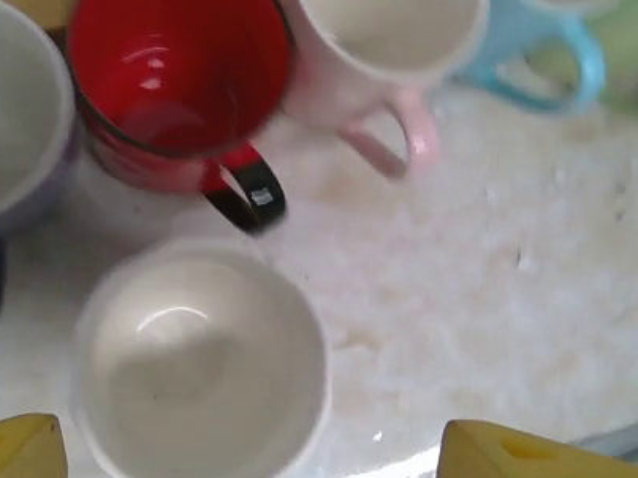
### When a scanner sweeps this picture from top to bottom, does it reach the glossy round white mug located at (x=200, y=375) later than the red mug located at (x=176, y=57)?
yes

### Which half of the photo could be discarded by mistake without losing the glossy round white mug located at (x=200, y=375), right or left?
right

